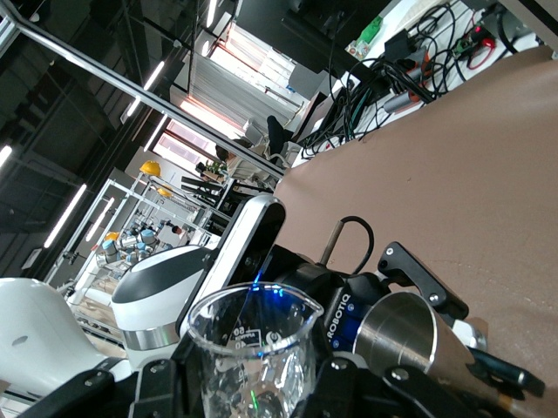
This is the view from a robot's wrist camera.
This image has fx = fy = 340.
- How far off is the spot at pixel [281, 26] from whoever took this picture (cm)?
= 96.9
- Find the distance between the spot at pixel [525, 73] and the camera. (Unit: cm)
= 43.1
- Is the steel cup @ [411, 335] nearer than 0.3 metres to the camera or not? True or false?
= True.
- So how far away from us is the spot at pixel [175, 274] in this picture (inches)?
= 12.5
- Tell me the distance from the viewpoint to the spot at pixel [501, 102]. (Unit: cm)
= 45.3
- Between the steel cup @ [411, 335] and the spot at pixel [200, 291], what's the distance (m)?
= 0.146
